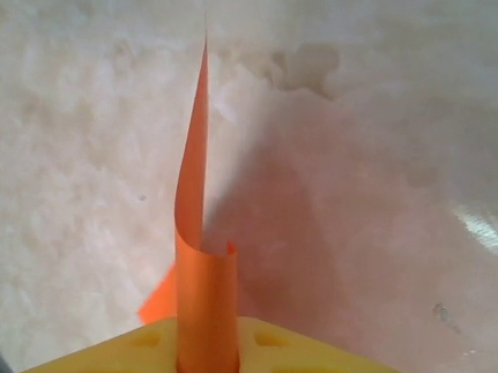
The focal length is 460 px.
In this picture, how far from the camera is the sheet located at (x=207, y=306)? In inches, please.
2.8 inches.
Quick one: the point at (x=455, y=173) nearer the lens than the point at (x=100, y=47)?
Yes.
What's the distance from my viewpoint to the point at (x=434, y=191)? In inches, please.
7.6 inches.
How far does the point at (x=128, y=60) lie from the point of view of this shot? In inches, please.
11.9 inches.
